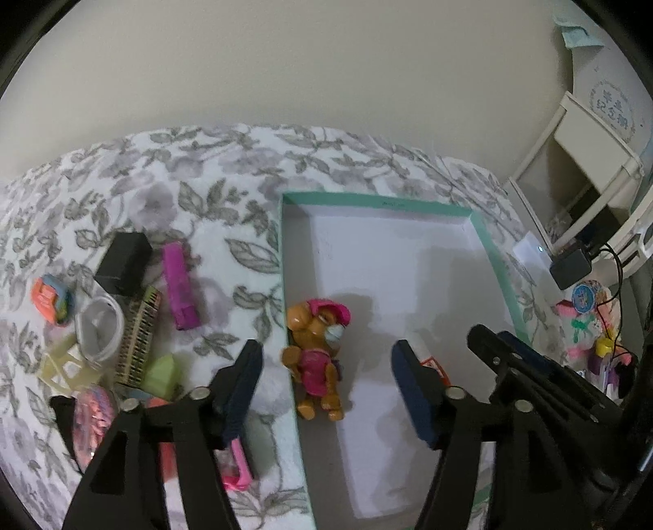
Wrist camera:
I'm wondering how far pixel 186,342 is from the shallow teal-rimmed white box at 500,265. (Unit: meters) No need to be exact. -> 0.31 meters
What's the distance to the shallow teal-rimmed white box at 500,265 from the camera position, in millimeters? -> 225 millimeters
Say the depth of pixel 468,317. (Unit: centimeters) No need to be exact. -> 22 centimeters
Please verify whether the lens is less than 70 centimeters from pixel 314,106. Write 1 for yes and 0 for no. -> 1
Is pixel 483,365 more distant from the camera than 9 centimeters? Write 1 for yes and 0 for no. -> 1
